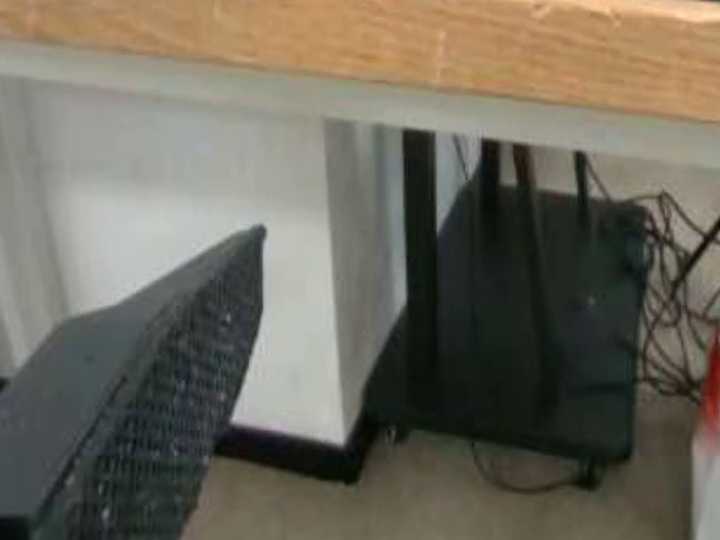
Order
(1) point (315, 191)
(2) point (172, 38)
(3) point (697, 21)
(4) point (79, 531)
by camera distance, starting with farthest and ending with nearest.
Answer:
1. (1) point (315, 191)
2. (2) point (172, 38)
3. (3) point (697, 21)
4. (4) point (79, 531)

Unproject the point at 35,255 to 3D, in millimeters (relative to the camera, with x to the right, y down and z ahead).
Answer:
(-459, -18, 1218)

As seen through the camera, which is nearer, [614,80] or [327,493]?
[614,80]

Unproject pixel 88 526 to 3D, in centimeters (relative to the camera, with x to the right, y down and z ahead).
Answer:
(-2.7, 1.9, 8.5)

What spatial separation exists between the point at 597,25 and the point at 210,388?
12.9 cm

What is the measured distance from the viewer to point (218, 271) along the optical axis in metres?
0.12

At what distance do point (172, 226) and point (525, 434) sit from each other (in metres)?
0.56

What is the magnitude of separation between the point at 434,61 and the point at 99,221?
40.91 inches

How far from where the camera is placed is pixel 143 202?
1.14 metres

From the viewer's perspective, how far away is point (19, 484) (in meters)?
0.08

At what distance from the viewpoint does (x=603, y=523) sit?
42.79 inches

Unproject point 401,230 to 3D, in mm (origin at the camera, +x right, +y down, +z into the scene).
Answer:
(76, -50, 1303)

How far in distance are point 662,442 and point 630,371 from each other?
0.343ft

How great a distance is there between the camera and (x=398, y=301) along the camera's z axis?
1.33m

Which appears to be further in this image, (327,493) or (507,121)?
(327,493)

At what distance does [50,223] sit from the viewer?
121.2cm

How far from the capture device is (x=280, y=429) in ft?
4.02

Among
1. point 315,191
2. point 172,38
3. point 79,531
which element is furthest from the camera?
point 315,191

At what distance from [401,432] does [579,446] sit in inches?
12.13

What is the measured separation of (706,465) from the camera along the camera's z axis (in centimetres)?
94.9

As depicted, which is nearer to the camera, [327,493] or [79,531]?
[79,531]

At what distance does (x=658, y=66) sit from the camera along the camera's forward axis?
18.8cm

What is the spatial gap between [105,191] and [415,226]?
438mm
